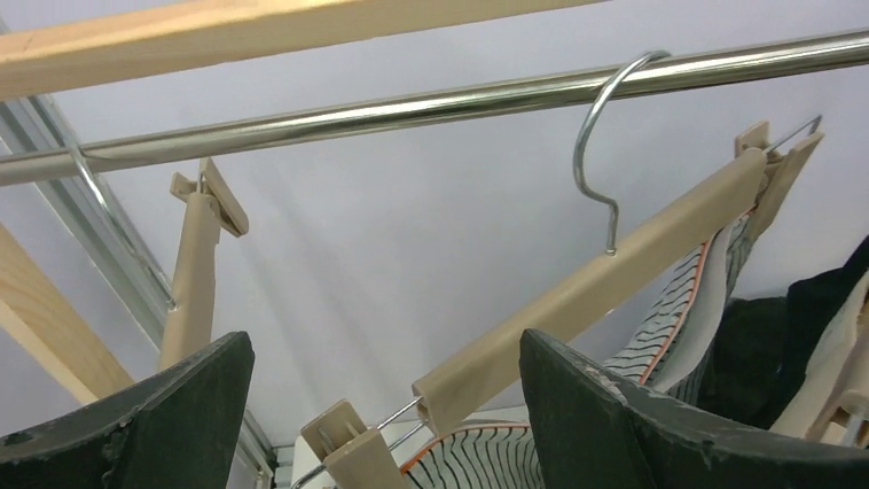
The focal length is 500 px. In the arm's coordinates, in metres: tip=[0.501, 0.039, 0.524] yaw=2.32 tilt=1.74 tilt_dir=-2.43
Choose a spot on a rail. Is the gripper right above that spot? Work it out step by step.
Rail: at (378, 109)
Going straight down, the gripper lands at: (414, 444)
Gap right in the picture ≈ 0.008 m (measured parallel to the ground, though from here the point appears left of the landing spot)
Gap up in the picture ≈ 0.046 m
Picture right, in the arm's axes = (cos(yaw), sin(yaw)) = (cos(2.32), sin(2.32)) = (-0.681, 0.732)
Picture up, in the arm's axes = (-sin(yaw), cos(yaw)) = (-0.732, -0.681)
Move = gap right * picture right + gap up * picture up = 0.008 * (-0.681, 0.732) + 0.046 * (-0.732, -0.681) = (-0.039, -0.025) m
Goal = tip + move = (0.501, 0.039) + (-0.039, -0.025) = (0.462, 0.014) m
Distance to move = sqrt((-0.039)^2 + (-0.025)^2) = 0.046 m
Lined up (within 0.02 m)? 0.046 >= 0.02, so no
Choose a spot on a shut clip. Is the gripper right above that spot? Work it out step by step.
Shut clip: at (355, 465)
Going straight down, the gripper lands at: (414, 444)
Gap right in the picture ≈ -0.016 m
Gap up in the picture ≈ -0.019 m
Picture right, in the arm's axes = (cos(yaw), sin(yaw)) = (cos(2.32), sin(2.32)) = (-0.681, 0.732)
Picture up, in the arm's axes = (-sin(yaw), cos(yaw)) = (-0.732, -0.681)
Move = gap right * picture right + gap up * picture up = -0.016 * (-0.681, 0.732) + (-0.019) * (-0.732, -0.681) = (0.025, 0.001) m
Goal = tip + move = (0.501, 0.039) + (0.025, 0.001) = (0.526, 0.040) m
Distance to move = sqrt(0.025^2 + 0.001^2) = 0.025 m
Lined up (within 0.02 m)? 0.025 >= 0.02, so no
